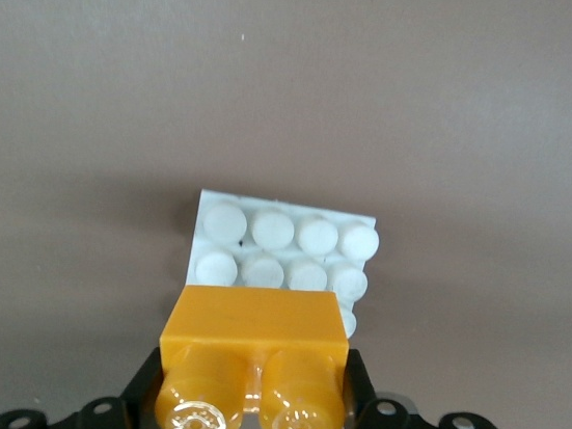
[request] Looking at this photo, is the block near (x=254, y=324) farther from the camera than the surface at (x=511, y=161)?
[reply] Nope.
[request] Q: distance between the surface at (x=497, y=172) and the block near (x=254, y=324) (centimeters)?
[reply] 26.6
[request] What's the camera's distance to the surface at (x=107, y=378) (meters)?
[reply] 0.278
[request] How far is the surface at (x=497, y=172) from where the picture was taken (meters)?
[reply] 0.321
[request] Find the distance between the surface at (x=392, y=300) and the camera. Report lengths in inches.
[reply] 12.8
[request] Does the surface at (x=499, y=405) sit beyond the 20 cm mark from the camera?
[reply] Yep.
